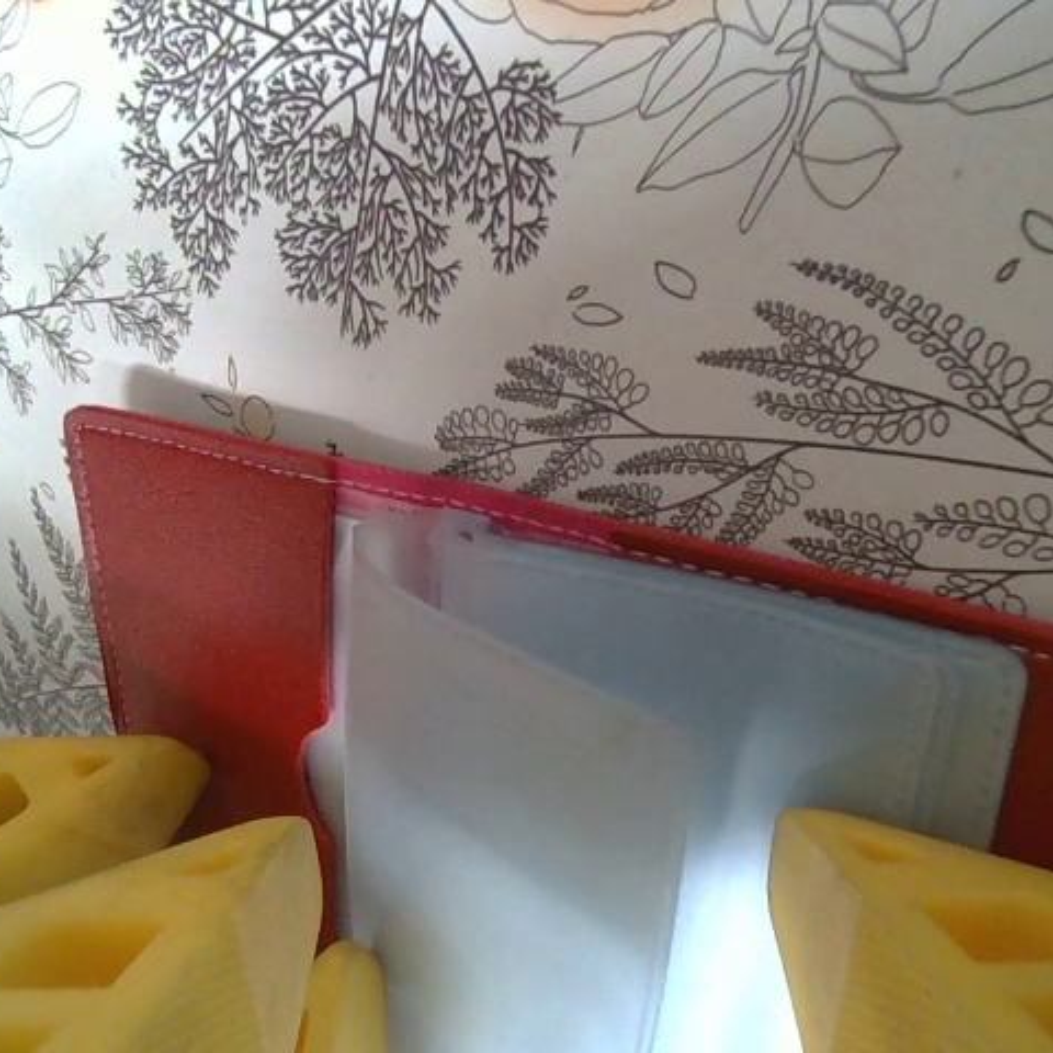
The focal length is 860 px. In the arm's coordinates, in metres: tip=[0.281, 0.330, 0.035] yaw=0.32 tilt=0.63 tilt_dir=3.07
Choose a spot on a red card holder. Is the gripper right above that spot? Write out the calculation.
Red card holder: pixel (205, 525)
Spot straight below the gripper: (603, 800)
Error right in the image ≈ -0.072 m
Error up in the image ≈ 0.027 m
Image right, in the arm's axes = (cos(yaw), sin(yaw)) = (cos(0.32), sin(0.32)) = (0.949, 0.315)
Image up, in the arm's axes = (-sin(yaw), cos(yaw)) = (-0.315, 0.949)
Move = error right × image right + error up × image up = -0.072 × (0.949, 0.315) + 0.027 × (-0.315, 0.949) = (-0.077, 0.003) m
Goal = tip + move = (0.281, 0.330) + (-0.077, 0.003) = (0.204, 0.333) m
Distance to move = √((-0.077)² + 0.003²) = 0.077 m
Lined up (within 0.02 m)? 0.077 ≥ 0.02, so no
